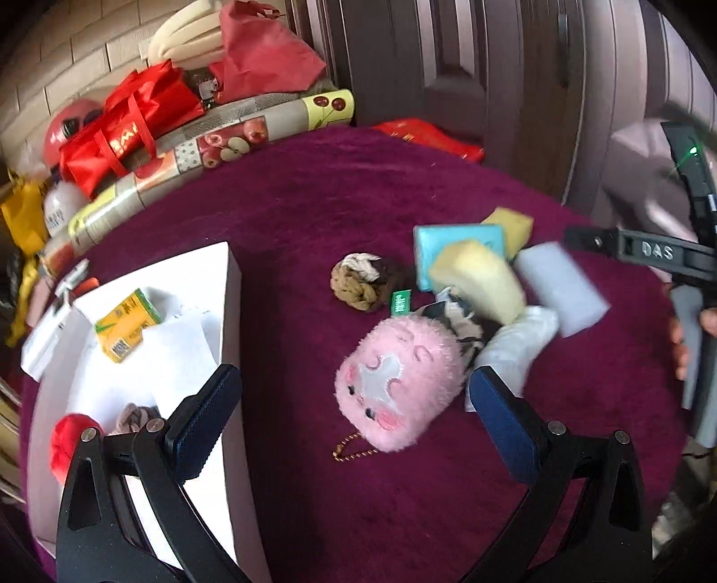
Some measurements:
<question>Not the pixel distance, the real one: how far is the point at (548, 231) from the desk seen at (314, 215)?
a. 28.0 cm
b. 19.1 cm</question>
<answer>a</answer>
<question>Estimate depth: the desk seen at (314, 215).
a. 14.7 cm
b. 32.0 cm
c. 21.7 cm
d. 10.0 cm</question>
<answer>b</answer>
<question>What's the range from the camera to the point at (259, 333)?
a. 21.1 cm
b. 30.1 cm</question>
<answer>a</answer>
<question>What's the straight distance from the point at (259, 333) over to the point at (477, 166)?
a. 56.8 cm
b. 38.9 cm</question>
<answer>b</answer>
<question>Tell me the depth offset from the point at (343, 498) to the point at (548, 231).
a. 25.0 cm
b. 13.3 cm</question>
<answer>b</answer>
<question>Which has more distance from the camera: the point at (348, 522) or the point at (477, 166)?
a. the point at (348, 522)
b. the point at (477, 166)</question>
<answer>b</answer>
